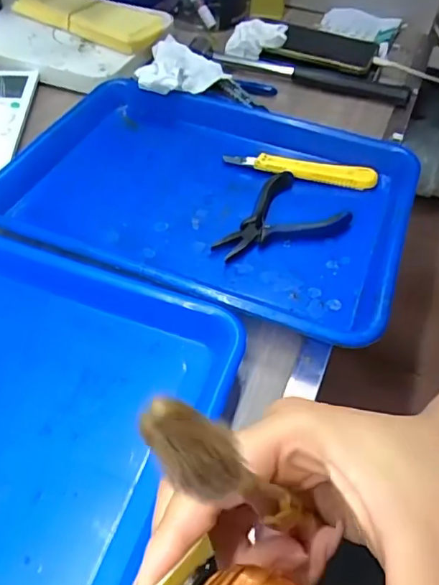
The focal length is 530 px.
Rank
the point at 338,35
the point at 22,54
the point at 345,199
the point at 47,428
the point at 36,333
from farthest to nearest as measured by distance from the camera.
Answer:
the point at 338,35 > the point at 22,54 > the point at 345,199 > the point at 36,333 > the point at 47,428

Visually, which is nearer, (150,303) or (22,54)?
(150,303)

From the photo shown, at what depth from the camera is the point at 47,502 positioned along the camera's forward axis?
0.959ft

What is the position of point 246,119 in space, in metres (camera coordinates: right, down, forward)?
(0.026, -0.172, 0.518)

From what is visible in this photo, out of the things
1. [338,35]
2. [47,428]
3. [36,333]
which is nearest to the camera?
[47,428]

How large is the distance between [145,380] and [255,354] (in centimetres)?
7.9

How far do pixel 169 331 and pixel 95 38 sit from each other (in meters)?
0.402

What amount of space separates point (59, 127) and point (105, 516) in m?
0.336

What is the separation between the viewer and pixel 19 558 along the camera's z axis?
0.898ft

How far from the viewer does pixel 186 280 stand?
1.209 feet

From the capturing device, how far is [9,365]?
0.340m

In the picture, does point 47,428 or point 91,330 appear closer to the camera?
point 47,428

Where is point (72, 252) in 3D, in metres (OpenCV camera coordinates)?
(-0.107, -0.029, 0.380)

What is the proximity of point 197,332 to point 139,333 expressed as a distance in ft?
0.133

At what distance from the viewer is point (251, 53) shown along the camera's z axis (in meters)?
0.619

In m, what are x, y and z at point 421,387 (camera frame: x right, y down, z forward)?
(0.427, 0.201, 1.147)

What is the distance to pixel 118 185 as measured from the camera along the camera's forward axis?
46.9 cm

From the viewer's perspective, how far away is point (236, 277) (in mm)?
412

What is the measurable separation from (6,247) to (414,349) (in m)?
1.055

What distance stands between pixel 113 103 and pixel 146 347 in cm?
29.8

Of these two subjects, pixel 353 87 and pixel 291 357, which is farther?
pixel 353 87

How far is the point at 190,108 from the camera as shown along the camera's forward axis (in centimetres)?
53.3

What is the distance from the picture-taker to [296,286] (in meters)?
0.408
